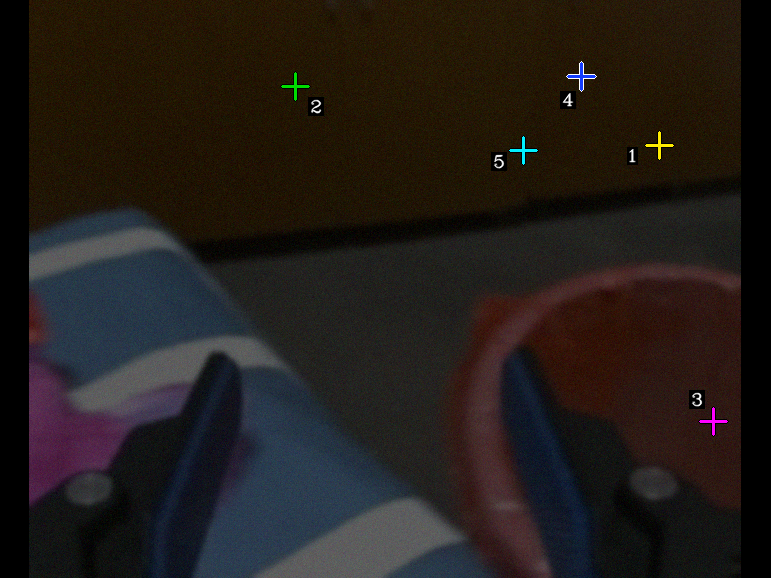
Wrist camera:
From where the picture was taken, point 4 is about 111.1 centimetres away.
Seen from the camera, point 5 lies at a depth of 118.6 centimetres.
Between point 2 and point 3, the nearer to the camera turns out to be point 3.
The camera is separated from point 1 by 125.9 centimetres.
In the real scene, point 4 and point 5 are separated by 18.6 centimetres, point to point.
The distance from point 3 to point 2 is 83.1 centimetres.
